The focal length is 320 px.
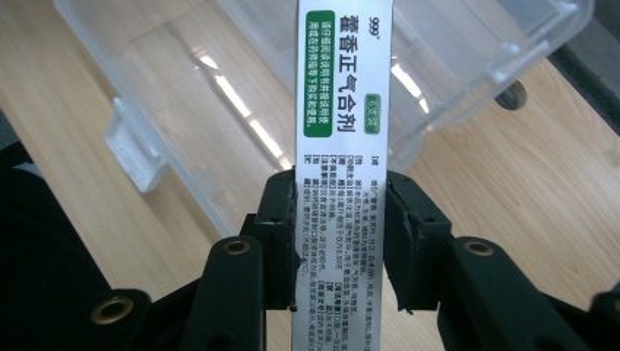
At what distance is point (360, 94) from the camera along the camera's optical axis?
0.311 feet

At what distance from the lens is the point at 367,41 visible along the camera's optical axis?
3.70 inches

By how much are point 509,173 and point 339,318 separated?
1.238 feet

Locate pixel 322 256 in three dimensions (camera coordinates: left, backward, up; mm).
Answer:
(-4, -99, -25)

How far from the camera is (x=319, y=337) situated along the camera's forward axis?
10.0 centimetres

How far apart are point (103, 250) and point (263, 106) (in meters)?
0.23

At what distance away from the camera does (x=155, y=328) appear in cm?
6.1

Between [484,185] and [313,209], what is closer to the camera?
[313,209]

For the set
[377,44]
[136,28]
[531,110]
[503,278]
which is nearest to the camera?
[503,278]

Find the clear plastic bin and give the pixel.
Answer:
(221, 95)

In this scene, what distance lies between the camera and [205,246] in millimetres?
330

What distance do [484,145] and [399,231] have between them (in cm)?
37.1

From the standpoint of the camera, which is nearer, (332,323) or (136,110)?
(332,323)

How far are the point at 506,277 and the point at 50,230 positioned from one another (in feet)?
1.48

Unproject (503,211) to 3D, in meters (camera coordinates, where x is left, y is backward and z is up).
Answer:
(-0.232, -0.377, -0.043)

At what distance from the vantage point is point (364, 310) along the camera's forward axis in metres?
0.10

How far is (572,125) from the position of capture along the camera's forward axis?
0.42m

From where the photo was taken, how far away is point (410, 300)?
79 millimetres
